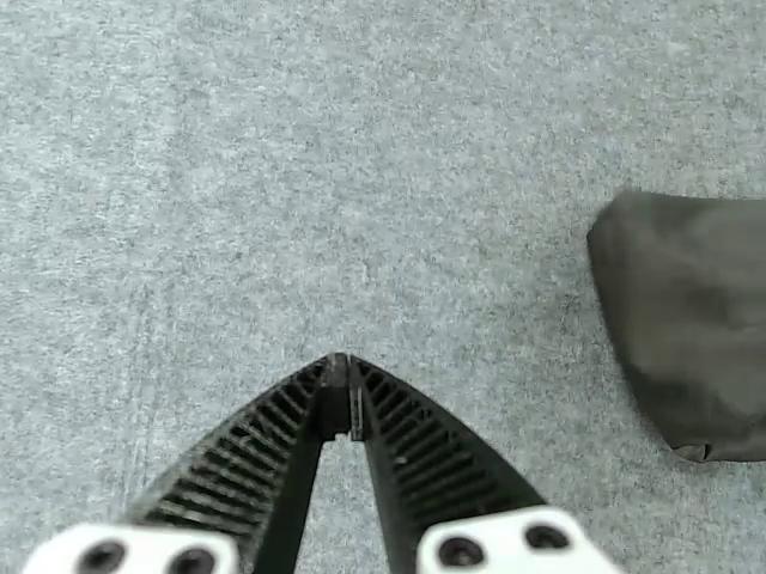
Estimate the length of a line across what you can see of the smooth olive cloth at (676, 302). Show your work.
Real size ≈ 15.6 cm
Endpoints: (676, 197), (676, 452)
Size in pixels = 452 - 197 = 255 px
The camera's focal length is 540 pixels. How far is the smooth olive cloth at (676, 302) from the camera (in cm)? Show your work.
Distance from the camera = focal length · real size / size in pixels = 540 · 15.6 / 255 = 33.0 cm
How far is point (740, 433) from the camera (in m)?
0.319
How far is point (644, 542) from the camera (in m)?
0.314
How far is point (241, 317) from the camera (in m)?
0.333
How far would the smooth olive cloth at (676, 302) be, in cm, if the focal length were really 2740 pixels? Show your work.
Distance from the camera = focal length · real size / size in pixels = 2740 · 15.6 / 255 = 167.6 cm
